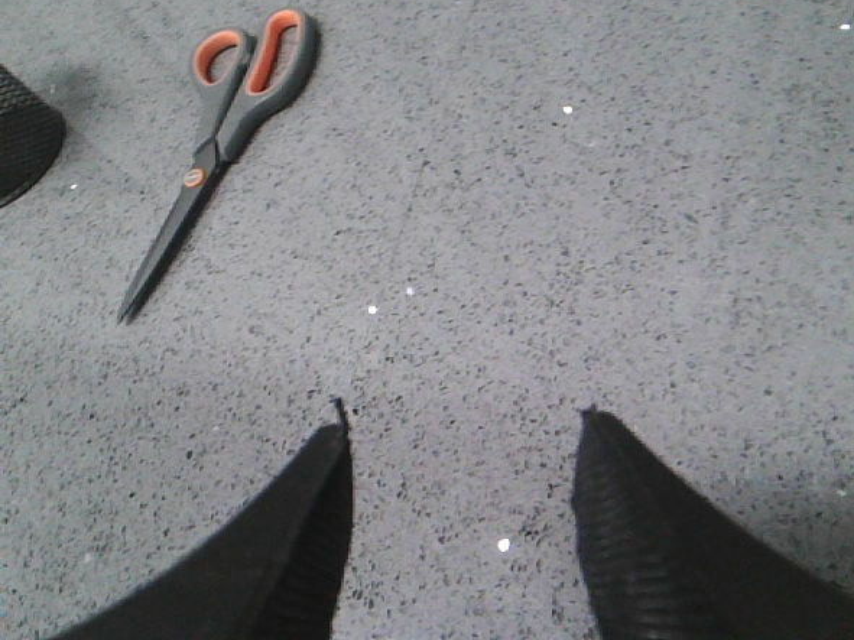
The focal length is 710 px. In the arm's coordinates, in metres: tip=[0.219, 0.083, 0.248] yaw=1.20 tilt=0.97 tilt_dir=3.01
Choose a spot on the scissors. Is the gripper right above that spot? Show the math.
Scissors: pixel (239, 98)
Spot straight below the gripper: (610, 593)
Gap right in the image ≈ -0.161 m
Gap up in the image ≈ 0.253 m
Image right, in the arm's axes = (cos(yaw), sin(yaw)) = (cos(1.20), sin(1.20)) = (0.362, 0.932)
Image up, in the arm's axes = (-sin(yaw), cos(yaw)) = (-0.932, 0.362)
Move = gap right · image right + gap up · image up = -0.161 · (0.362, 0.932) + 0.253 · (-0.932, 0.362) = (-0.294, -0.058) m
New position = tip + move = (0.219, 0.083) + (-0.294, -0.058) = (-0.075, 0.025) m
Distance to move = √((-0.294)² + (-0.058)²) = 0.300 m
Lined up (within 0.02 m)? 0.300 ≥ 0.02, so no
